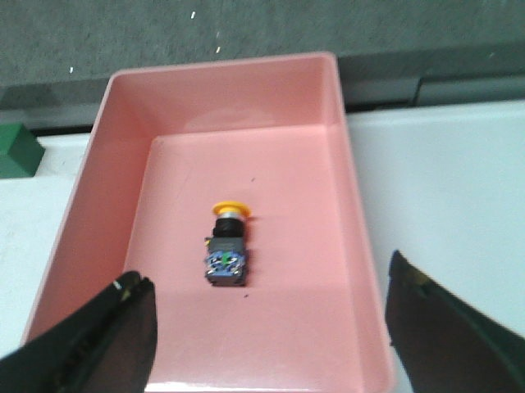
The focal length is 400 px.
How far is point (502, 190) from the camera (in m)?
0.410
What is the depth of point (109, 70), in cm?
45.6
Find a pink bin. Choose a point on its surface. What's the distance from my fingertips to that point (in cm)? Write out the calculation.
Where the fingertips would meet: pixel (270, 297), depth ≈ 11.7 cm
Pink bin: pixel (192, 137), depth ≈ 50.3 cm
Forward = object depth - fingertip depth = 50.3 - 11.7 = 38.6 cm
Right of the fingertips ≈ -8.7 cm
Down from the fingertips ≈ -9.4 cm
Distance = sqrt(forward^2 + right^2 + down^2) = sqrt(38.6^2 + (-8.7)^2 + (-9.4)^2) = 40.7 cm
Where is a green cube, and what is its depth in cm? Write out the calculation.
Location: (20, 149)
Edge pixels: (22, 124), (22, 177)
Apparent size = 177 - 124 = 53 px
Actual size ≈ 6.3 cm
Distance from the camera = focal length * actual size / apparent size = 400 * 6.3 / 53 = 47.5 cm
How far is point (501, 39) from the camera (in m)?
0.410
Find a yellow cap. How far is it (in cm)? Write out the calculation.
Location: (226, 206)
Edge pixels: (213, 206), (249, 210)
Apparent size = sqrt((249 - 213)^2 + (210 - 206)^2) = 36 px
Actual size ≈ 3.6 cm
Distance from the camera = focal length * actual size / apparent size = 400 * 3.6 / 36 = 40.0 cm
